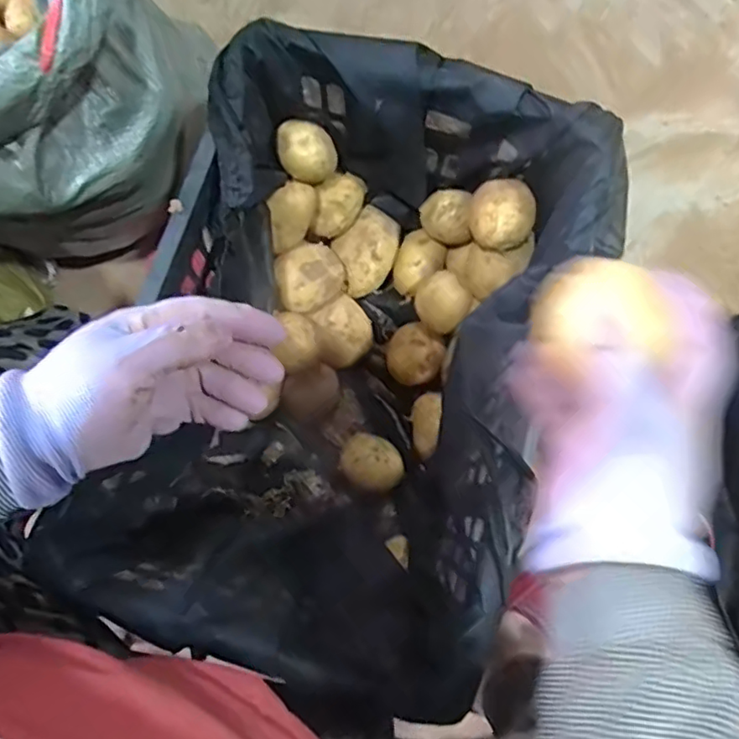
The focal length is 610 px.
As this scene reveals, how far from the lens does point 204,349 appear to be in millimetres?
334

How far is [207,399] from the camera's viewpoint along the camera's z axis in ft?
1.246

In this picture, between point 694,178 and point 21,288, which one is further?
point 694,178

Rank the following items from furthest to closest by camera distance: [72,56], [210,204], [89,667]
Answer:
[210,204], [72,56], [89,667]

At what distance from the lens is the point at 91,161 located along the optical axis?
1.787 ft

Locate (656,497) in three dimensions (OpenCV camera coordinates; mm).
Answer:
(124, 55, 263)

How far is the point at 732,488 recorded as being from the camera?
52.4 centimetres

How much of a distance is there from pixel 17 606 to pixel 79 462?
0.160 metres

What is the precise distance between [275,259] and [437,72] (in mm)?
246

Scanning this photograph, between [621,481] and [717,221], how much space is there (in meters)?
0.682

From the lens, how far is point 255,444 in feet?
2.400

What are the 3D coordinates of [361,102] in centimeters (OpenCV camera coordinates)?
(-0.8, -24.1, 55.3)

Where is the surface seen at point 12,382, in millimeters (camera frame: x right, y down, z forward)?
(-184, 7, 311)

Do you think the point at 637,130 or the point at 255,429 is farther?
the point at 637,130

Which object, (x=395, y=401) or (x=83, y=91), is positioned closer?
(x=83, y=91)

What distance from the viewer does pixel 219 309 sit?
1.167ft

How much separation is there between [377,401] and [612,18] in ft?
2.027

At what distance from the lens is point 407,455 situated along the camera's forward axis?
72.7 centimetres

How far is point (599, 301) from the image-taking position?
309 mm

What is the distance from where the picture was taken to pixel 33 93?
0.461 m

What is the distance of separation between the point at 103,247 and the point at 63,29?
306 mm

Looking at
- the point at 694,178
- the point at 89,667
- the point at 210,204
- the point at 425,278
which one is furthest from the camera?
the point at 694,178

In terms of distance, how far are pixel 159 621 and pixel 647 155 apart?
0.792 meters
